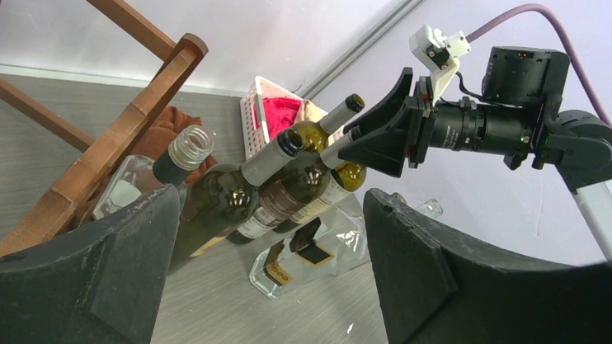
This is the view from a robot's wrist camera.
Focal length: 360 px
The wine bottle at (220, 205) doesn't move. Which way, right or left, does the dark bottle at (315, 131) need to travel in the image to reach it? left
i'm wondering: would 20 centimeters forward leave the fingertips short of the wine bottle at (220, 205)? No
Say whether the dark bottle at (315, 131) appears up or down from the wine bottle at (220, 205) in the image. up
